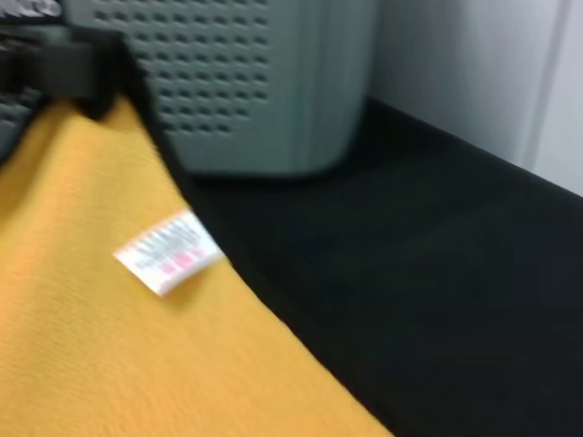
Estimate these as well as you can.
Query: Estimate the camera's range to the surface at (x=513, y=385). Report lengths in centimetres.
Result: Looks like 29 centimetres.
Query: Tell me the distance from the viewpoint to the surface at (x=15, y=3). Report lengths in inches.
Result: Its depth is about 14 inches.
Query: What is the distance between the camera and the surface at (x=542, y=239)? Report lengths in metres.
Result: About 0.39 metres from the camera.
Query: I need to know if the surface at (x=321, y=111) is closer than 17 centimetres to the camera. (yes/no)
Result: No
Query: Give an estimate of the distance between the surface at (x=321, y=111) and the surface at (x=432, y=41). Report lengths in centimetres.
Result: Straight line: 19 centimetres.
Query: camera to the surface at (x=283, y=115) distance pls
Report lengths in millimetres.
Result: 402 millimetres.
